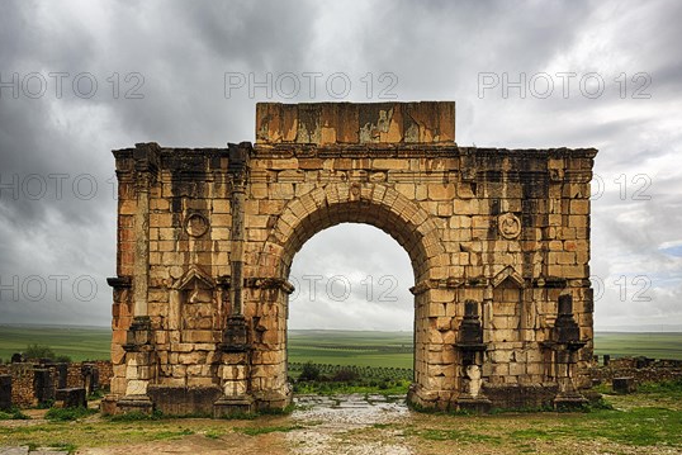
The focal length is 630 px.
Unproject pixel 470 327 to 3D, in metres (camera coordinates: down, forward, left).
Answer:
(2.30, 14.37, -2.99)

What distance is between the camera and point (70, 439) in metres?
11.7

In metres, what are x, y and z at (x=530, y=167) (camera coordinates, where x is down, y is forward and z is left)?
(-1.45, 15.17, -4.62)

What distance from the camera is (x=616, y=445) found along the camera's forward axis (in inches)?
426

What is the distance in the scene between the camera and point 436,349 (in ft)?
48.5

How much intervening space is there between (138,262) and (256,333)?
3.23m

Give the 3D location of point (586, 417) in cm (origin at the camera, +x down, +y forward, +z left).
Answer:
(416, 1368, -538)

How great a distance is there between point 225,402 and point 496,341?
6.45 meters

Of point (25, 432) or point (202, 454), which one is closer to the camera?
point (202, 454)

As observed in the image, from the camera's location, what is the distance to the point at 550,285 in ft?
49.2

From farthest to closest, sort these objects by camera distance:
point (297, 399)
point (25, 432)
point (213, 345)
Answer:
1. point (297, 399)
2. point (213, 345)
3. point (25, 432)

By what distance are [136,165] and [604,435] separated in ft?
37.8

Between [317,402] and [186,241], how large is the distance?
565cm

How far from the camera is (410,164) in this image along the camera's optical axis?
1519 cm

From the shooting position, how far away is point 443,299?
14.9m

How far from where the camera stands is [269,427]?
1271 cm

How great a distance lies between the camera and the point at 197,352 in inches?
580

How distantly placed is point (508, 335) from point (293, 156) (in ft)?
22.1

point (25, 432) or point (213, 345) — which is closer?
point (25, 432)

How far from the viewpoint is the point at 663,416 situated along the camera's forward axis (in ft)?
45.3

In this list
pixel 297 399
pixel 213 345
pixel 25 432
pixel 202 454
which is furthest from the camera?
pixel 297 399

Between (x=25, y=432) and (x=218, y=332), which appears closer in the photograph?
(x=25, y=432)

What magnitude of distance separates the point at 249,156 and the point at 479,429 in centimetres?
806
